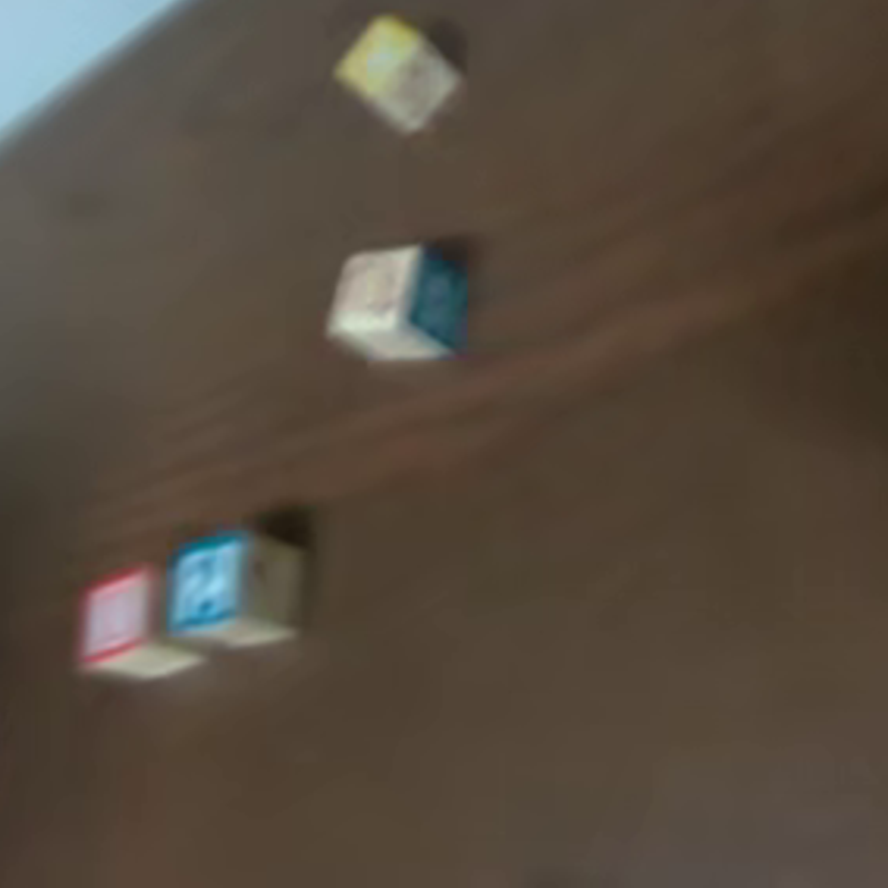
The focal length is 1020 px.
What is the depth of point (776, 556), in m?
0.26
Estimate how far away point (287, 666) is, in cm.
34.2
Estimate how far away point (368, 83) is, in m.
0.41
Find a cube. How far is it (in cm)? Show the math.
Position in the image: (233, 594)
Opposite edges: (174, 584), (300, 592)
Span in pixels = √((300 − 174)² + (592 − 584)²) = 126 px
Actual span ≈ 4.2 cm
Distance from the camera = focal length × actual span ÷ span in pixels = 1020 × 4.2 ÷ 126 = 34.0 cm
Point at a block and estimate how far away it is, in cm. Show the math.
Position in the image: (400, 290)
Opposite edges: (334, 302), (465, 302)
Span in pixels = 465 − 334 = 131 px
Actual span ≈ 4.6 cm
Distance from the camera = focal length × actual span ÷ span in pixels = 1020 × 4.6 ÷ 131 = 35.8 cm
